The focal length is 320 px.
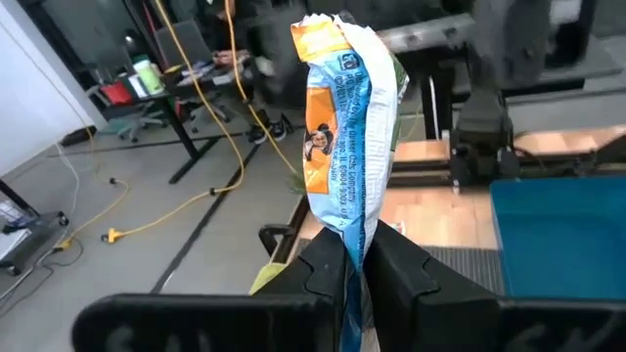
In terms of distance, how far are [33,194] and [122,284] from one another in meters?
2.758

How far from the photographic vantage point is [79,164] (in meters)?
4.203

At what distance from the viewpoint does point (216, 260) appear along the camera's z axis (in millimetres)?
2044

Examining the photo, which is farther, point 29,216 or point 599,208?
point 29,216

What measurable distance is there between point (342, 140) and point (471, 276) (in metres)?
0.494

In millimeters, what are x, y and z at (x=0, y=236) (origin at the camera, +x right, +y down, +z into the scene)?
(-2791, 503, 2779)

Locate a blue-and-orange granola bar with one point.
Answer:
[344,127]

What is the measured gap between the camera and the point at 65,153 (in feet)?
15.650

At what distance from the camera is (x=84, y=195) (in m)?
3.396

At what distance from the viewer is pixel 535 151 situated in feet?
2.144

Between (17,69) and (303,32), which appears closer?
(303,32)

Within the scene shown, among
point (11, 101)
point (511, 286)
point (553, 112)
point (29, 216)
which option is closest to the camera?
point (511, 286)

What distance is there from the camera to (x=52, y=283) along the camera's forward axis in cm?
233.1

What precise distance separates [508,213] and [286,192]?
1.953m

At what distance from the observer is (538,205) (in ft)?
1.758

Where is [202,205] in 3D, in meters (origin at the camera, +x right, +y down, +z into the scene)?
(-0.930, 0.219, 2.602)

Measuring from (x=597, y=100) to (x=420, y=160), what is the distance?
94.12 inches

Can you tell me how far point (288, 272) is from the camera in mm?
67
